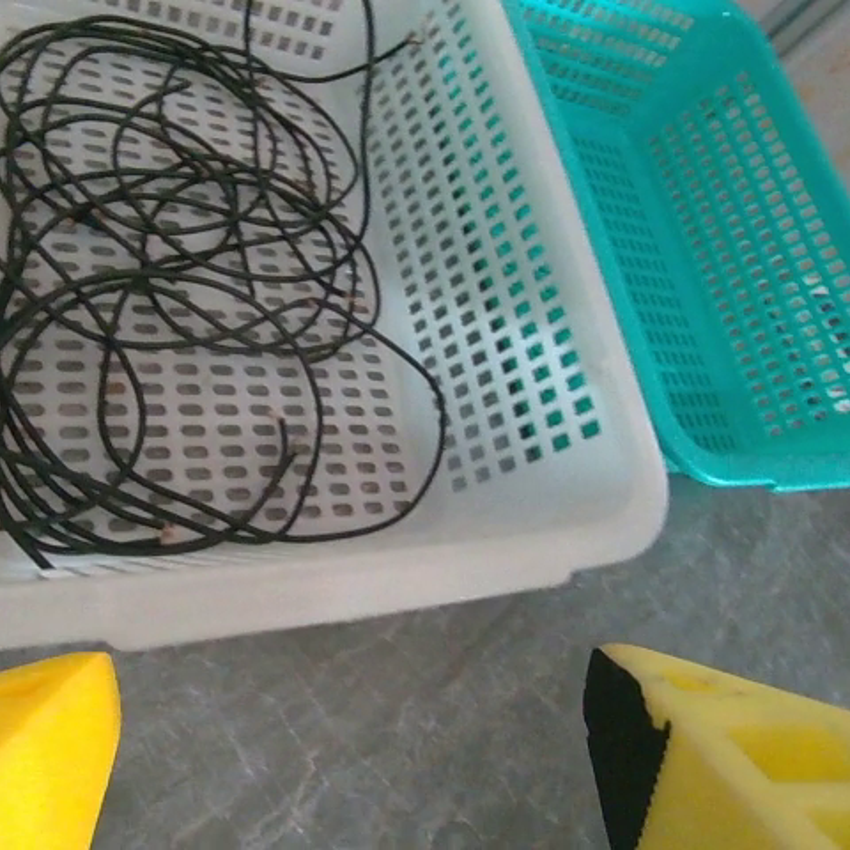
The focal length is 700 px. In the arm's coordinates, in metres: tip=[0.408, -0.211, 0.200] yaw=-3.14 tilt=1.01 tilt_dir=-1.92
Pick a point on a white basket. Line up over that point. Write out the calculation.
White basket: at (549, 491)
Spot straight below the gripper: (104, 740)
Offset right in the picture ~ 0.149 m
Offset up in the picture ~ 0.092 m
Picture right, in the arm's axes = (cos(yaw), sin(yaw)) = (cos(-3.14), sin(-3.14)) = (-1.000, -0.002)
Picture up, in the arm's axes = (-sin(yaw), cos(yaw)) = (0.002, -1.000)
Move = offset right * picture right + offset up * picture up = 0.149 * (-1.000, -0.002) + 0.092 * (0.002, -1.000) = (-0.149, -0.092) m
Goal = tip + move = (0.408, -0.211) + (-0.149, -0.092) = (0.259, -0.303) m
Length of the move = sqrt((-0.149)**2 + (-0.092)**2) = 0.175 m
Already lined up (within 0.02 m)? 0.175 >= 0.02, so no
